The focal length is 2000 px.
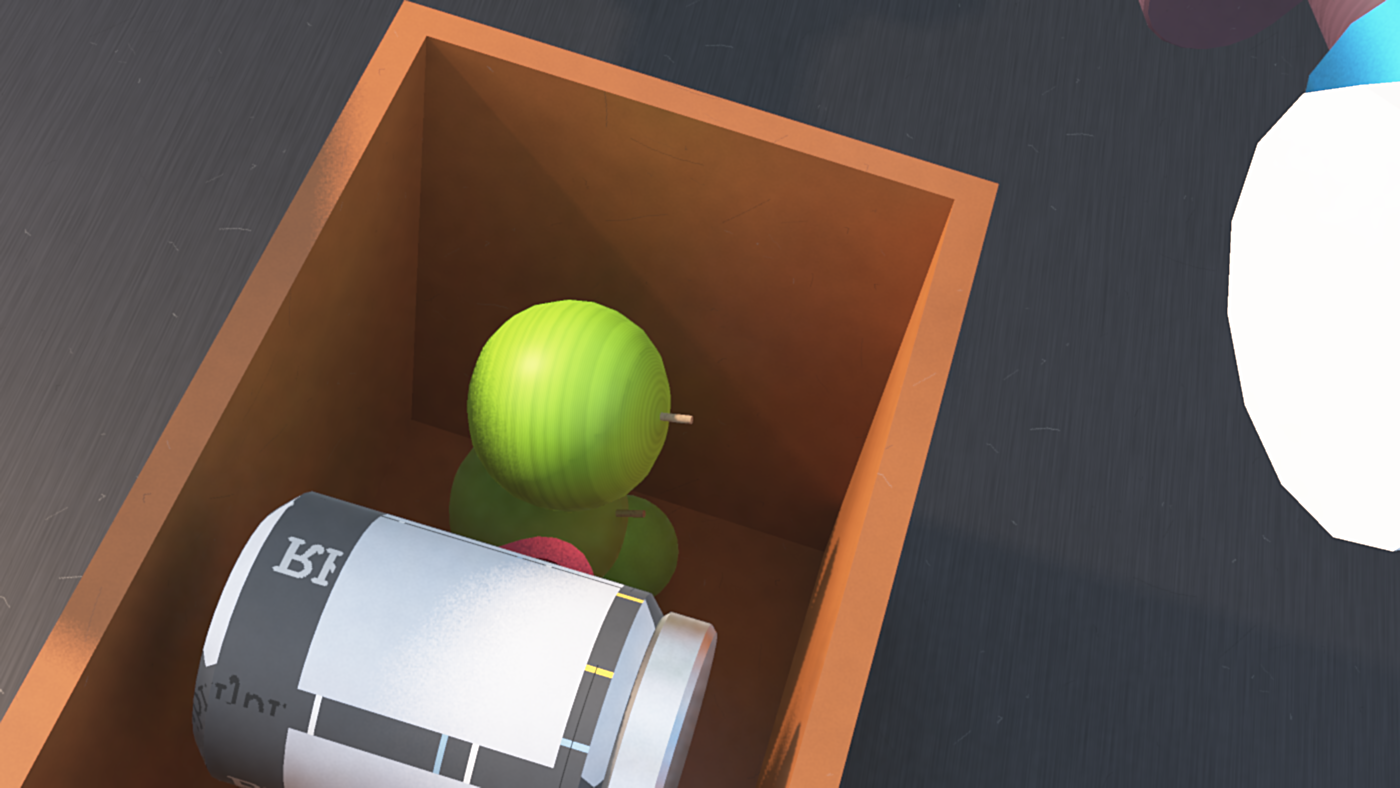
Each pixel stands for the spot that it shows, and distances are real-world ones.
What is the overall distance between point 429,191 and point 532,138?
0.055 m

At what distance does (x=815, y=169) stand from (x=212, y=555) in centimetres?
22.1

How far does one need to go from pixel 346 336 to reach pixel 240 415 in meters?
0.099

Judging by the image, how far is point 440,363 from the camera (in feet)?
2.551

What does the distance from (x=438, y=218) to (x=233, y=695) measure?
248mm

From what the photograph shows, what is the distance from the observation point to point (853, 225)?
65.2 cm

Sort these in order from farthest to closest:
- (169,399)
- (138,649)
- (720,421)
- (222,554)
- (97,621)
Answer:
(169,399) → (720,421) → (222,554) → (138,649) → (97,621)

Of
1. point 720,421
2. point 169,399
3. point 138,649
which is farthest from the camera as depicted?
point 169,399

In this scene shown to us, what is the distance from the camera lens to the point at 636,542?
74.7 cm

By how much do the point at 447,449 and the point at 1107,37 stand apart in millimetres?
419

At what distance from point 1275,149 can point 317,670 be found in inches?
10.45

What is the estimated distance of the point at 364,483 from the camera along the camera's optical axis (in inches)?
30.01

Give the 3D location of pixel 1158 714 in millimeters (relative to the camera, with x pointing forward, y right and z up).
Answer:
(787, 180, -126)

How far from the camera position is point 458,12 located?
955 millimetres

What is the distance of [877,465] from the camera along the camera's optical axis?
58.1cm

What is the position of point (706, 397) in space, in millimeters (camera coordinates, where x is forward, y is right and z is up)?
(747, 2, -1)

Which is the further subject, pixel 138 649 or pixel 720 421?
pixel 720 421

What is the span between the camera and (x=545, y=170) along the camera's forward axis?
673 millimetres

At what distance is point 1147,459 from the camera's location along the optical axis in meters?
0.858

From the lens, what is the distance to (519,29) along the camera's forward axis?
954 mm

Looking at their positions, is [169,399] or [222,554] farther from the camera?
[169,399]

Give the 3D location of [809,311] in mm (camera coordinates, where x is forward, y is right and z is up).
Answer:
(692, 38, 29)
